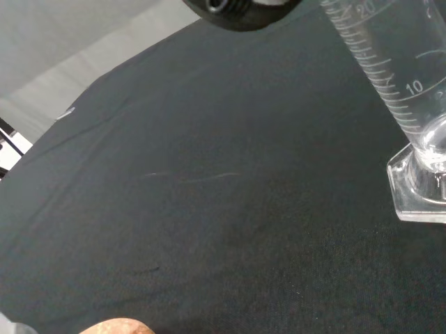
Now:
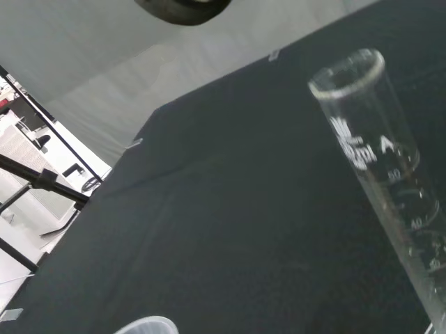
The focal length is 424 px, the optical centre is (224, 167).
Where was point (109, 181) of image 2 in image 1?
[32, 150]
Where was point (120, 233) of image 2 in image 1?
[31, 193]
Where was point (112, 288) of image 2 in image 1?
[9, 247]
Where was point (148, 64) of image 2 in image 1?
[97, 54]
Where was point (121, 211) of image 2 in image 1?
[37, 173]
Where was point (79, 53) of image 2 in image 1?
[23, 46]
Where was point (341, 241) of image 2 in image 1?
[271, 140]
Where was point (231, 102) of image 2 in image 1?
[168, 55]
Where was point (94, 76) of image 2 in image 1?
[40, 71]
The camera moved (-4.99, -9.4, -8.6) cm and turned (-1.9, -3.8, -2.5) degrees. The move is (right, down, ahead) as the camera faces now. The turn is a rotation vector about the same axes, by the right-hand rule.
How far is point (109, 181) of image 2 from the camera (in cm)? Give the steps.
Same point in image 1: (32, 150)
Lens distortion: small
With the camera's turn undone = (32, 150) rotated by (1.9, 3.8, 2.5) degrees = (66, 129)
Shift in y = 129 - 181 = -52 px
Pixels from centre = 129 - 167 = -38 px
Depth = (focal length * move down - pixels from centre * move ahead) / shift = (424 * (-9.4) - (-38) * (-8.6)) / (-52) = (-3985.6 - 326.8) / (-52) = -4312.4 / (-52) = 82.9 cm
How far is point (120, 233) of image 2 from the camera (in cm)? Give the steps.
Same point in image 1: (31, 193)
Lens distortion: small
With the camera's turn undone = (31, 193) rotated by (1.9, 3.8, 2.5) degrees = (64, 171)
Shift in y = 171 - 233 = -62 px
Pixels from centre = 171 - 167 = 4 px
Depth = (focal length * move down - pixels from centre * move ahead) / shift = (424 * (-9.4) - 4 * (-8.6)) / (-62) = (-3985.6 - (-34.4)) / (-62) = -3951.2 / (-62) = 63.7 cm
